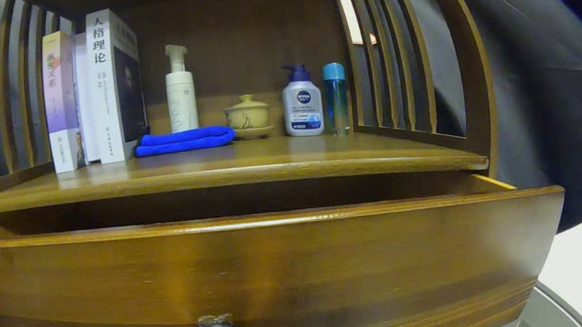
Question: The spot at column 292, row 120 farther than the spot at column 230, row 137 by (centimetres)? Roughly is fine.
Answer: About 9 cm.

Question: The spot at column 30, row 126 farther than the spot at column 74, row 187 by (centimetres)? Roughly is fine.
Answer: About 10 cm.

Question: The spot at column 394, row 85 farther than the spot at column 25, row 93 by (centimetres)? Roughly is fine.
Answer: About 15 cm.

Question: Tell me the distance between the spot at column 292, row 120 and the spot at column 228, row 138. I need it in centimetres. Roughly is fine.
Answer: About 13 cm.

